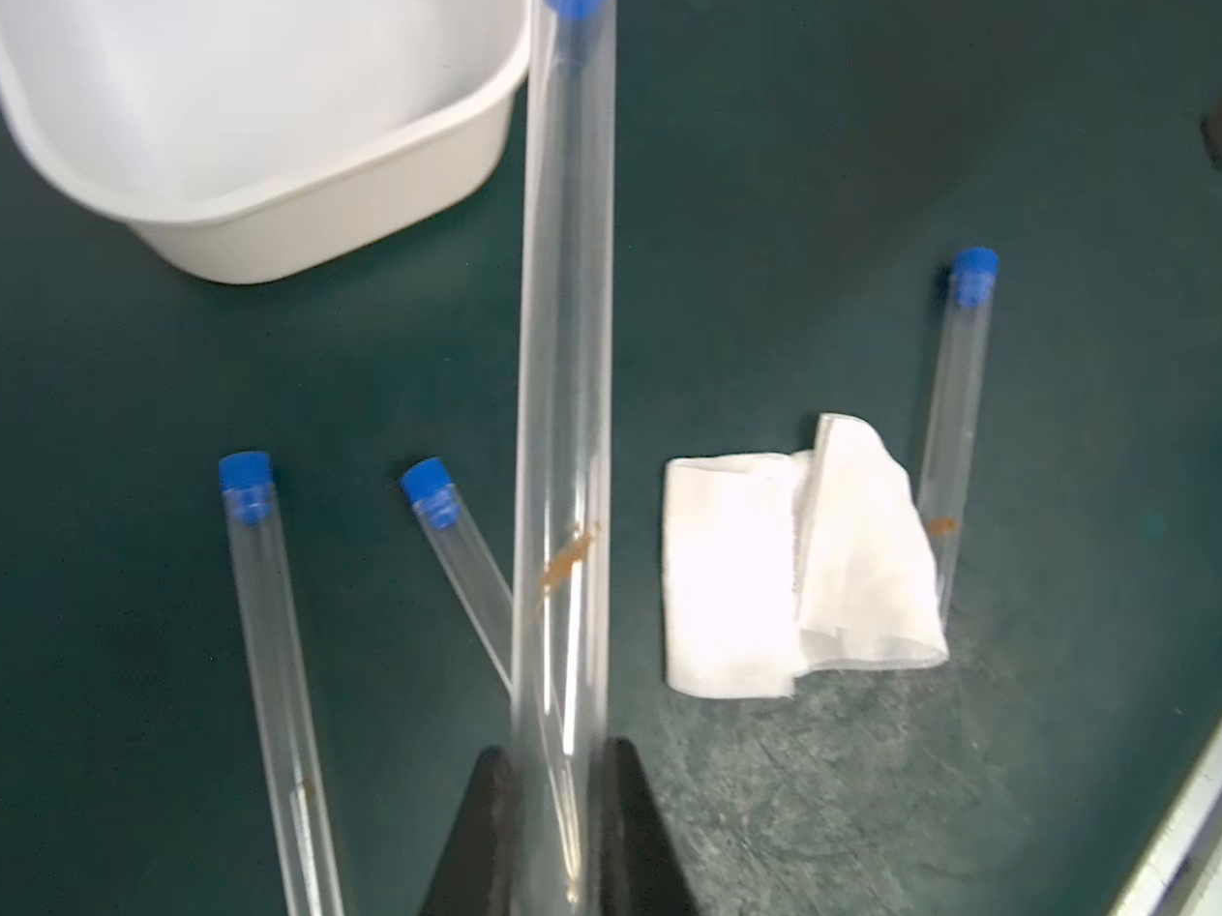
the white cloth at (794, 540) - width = 100 mm
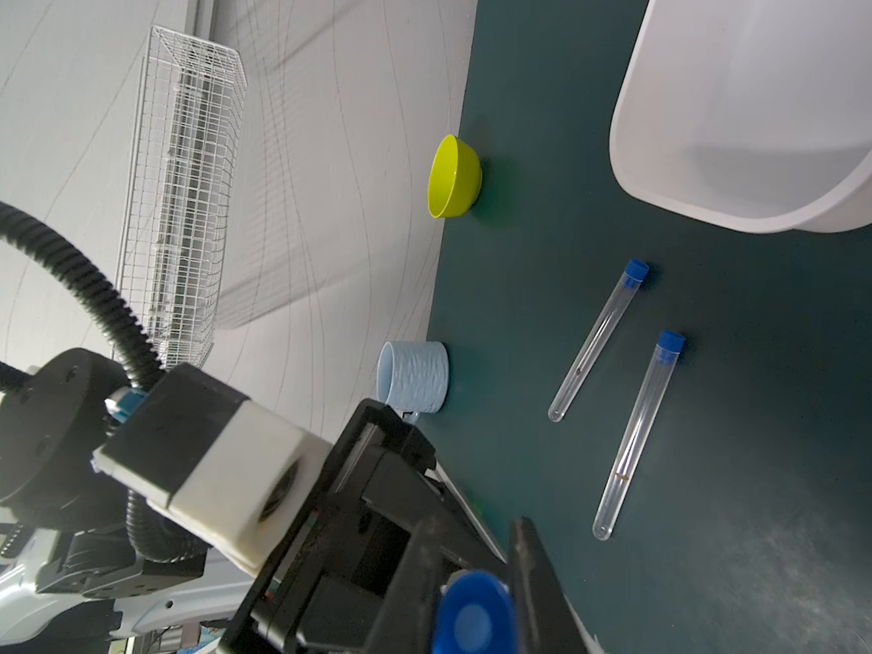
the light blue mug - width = 106 mm
